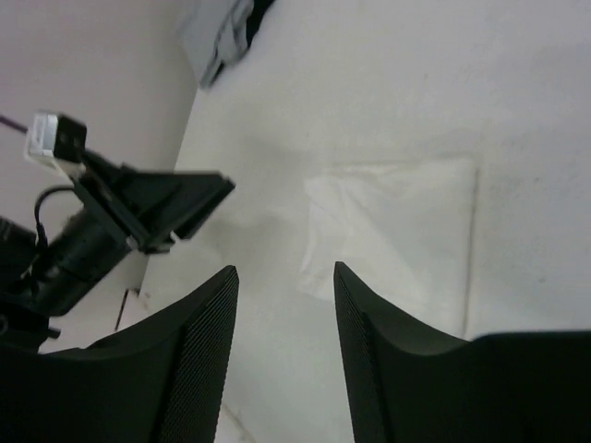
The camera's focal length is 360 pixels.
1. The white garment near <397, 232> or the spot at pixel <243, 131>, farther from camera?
The spot at pixel <243, 131>.
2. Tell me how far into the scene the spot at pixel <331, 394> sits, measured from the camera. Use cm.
Around 31.2 cm.
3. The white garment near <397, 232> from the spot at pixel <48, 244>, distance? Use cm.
Around 30.8 cm.
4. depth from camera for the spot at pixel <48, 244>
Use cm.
Around 32.4 cm.
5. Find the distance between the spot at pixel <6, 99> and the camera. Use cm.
Around 59.1 cm.
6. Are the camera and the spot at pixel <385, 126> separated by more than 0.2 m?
Yes.
